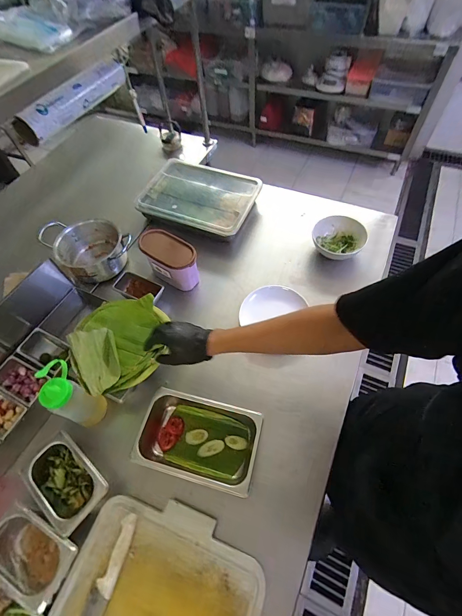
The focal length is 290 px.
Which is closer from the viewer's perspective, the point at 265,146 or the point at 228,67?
the point at 228,67

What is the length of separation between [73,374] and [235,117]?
245.1 centimetres

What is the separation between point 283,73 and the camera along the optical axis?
2.114m

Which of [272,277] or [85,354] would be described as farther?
[272,277]

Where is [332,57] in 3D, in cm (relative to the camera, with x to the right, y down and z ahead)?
(61.2, -150.6, 176.9)

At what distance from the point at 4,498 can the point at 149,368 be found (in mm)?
431

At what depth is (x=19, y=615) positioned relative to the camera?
0.534m

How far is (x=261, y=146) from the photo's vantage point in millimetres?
2547

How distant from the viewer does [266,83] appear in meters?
2.186

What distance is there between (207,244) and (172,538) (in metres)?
0.776

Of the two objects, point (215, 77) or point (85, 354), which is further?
point (215, 77)

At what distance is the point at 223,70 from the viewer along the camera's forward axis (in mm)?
2136

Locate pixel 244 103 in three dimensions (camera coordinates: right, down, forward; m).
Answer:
(0.107, -1.581, 2.277)

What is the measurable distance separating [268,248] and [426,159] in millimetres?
1947

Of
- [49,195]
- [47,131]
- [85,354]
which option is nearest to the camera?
[85,354]

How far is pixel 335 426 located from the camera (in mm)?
671

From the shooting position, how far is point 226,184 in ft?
3.434

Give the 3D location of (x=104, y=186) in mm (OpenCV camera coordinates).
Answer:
(-617, -594, 1437)

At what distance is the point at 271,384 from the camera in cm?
74.2

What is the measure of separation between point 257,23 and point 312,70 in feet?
1.523

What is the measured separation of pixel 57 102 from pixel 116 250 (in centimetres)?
43.2

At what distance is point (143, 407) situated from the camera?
773 millimetres

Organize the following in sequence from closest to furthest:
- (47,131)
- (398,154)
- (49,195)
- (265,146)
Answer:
(47,131) < (49,195) < (398,154) < (265,146)
